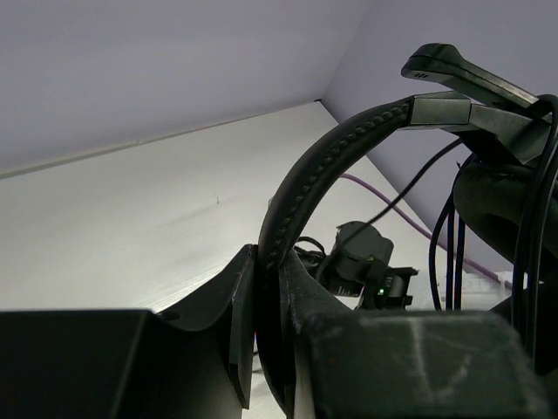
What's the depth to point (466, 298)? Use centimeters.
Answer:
38.4 cm.
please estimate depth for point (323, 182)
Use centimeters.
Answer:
11.8 cm.
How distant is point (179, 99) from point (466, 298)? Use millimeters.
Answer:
632 mm.
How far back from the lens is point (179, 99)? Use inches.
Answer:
28.0 in.
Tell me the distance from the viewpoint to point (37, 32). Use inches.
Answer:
18.4 in.
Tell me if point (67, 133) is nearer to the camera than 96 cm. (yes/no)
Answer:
Yes.
